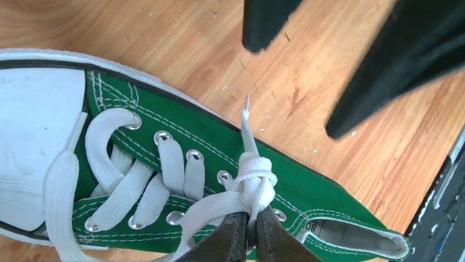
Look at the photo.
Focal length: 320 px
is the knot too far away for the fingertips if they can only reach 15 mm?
yes
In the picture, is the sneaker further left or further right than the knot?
left
